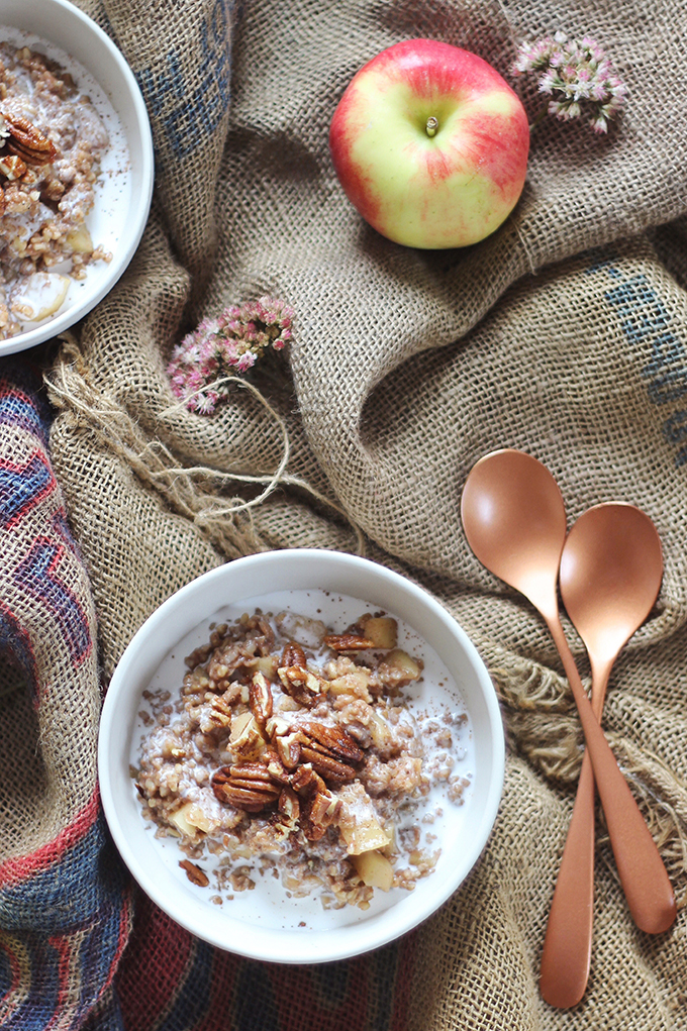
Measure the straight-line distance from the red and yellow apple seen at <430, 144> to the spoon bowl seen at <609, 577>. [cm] 17.6 centimetres.
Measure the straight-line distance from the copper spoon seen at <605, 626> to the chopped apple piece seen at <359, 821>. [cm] 13.5 centimetres.
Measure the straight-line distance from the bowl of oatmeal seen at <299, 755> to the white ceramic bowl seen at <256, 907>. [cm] 5.9 centimetres.
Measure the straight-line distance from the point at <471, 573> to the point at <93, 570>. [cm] 14.4 centimetres.
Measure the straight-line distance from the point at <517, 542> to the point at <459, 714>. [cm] 8.3 centimetres.
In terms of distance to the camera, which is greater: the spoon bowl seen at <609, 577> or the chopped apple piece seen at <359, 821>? The spoon bowl.
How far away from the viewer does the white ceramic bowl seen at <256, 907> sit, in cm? 45.9 centimetres.
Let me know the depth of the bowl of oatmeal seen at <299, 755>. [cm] 44.4 centimetres.
